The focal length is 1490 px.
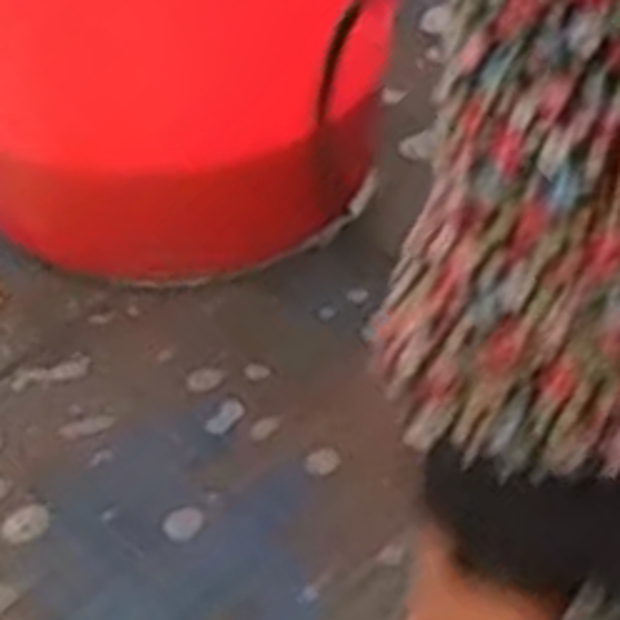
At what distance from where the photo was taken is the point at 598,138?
306 mm

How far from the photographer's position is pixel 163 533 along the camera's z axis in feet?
2.184

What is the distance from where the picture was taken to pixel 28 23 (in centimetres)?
68.0

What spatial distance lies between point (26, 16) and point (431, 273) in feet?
1.237

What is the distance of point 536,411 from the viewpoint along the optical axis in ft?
1.137

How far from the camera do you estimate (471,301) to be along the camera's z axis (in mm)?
341

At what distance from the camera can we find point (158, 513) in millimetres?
672

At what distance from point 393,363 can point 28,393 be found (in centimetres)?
38.5

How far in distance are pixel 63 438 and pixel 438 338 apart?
37.9 centimetres

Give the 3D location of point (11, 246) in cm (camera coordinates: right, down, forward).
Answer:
(-16.1, -3.5, 81.7)

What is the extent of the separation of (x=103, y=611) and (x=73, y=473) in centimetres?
7.4

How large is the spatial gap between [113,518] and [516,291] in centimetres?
37.5

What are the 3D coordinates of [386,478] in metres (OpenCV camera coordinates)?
(0.035, 0.075, 0.680)

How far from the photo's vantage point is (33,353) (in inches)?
28.94

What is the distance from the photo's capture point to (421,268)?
362mm

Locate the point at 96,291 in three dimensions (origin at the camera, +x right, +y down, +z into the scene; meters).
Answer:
(-0.108, -0.010, 0.766)

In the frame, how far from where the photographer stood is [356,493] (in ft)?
2.220
